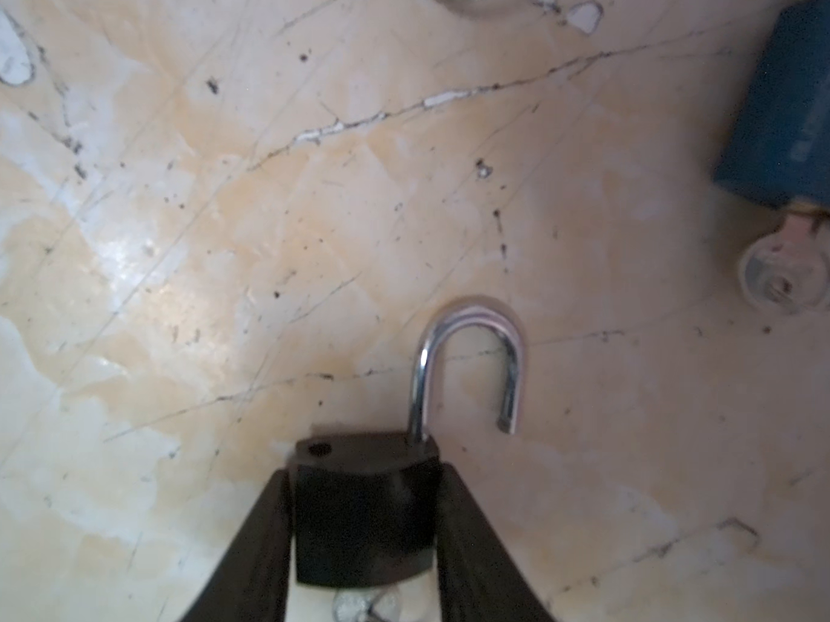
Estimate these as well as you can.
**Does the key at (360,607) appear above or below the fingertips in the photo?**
below

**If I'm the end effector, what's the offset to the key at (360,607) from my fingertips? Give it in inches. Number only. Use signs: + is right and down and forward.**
+0.1, +1.3, -0.2

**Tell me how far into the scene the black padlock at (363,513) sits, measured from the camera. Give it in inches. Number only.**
3.3

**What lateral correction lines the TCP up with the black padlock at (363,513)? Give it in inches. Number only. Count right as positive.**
+0.1

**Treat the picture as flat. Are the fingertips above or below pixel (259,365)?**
below

